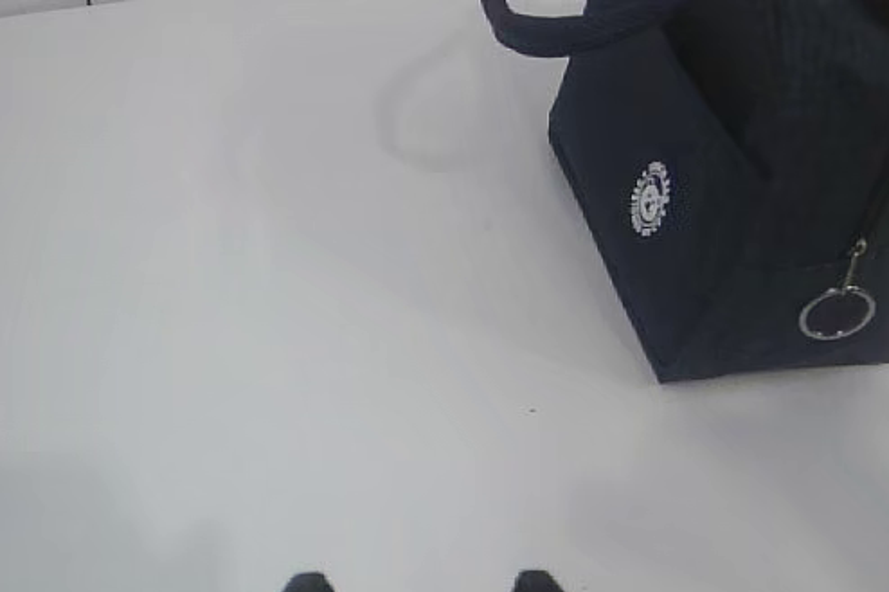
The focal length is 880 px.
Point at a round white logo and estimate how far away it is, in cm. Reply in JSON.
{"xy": [652, 189], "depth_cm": 43.7}
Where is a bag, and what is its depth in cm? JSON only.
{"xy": [769, 157], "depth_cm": 35.6}
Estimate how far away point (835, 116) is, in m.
0.340
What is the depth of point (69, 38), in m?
0.652
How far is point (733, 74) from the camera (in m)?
0.365
